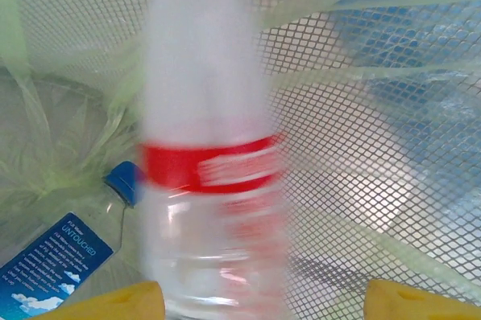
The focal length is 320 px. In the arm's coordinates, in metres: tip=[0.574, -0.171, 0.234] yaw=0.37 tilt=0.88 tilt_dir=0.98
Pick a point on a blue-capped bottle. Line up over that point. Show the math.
Blue-capped bottle: pixel (54, 244)
Where the gripper would land: (99, 237)
Offset right in the image ≈ -0.025 m
Offset up in the image ≈ -0.001 m
Image right, in the arm's axes = (cos(yaw), sin(yaw)) = (cos(0.37), sin(0.37)) = (0.932, 0.362)
Image up, in the arm's axes = (-sin(yaw), cos(yaw)) = (-0.362, 0.932)
Move = offset right × image right + offset up × image up = -0.025 × (0.932, 0.362) + (-0.001) × (-0.362, 0.932) = (-0.023, -0.010) m
Target = tip + move = (0.574, -0.171) + (-0.023, -0.010) = (0.551, -0.181) m
Length of the move = √((-0.023)² + (-0.010)²) = 0.025 m
Lined up to begin with (within 0.02 m)? 0.025 ≥ 0.02, so no
